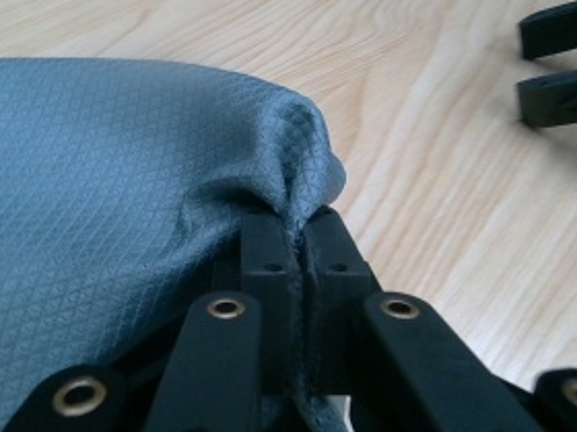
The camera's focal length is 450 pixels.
What is the Euclidean distance between the point at (334, 114) and the point at (139, 130)? (Unit: mm) Roughly is fine.

102

I need to know: is the point at (530, 212) over 100 mm from the camera?

yep

What is the depth value of the point at (134, 231)? (Unit: mm) Roughly is fine.

106

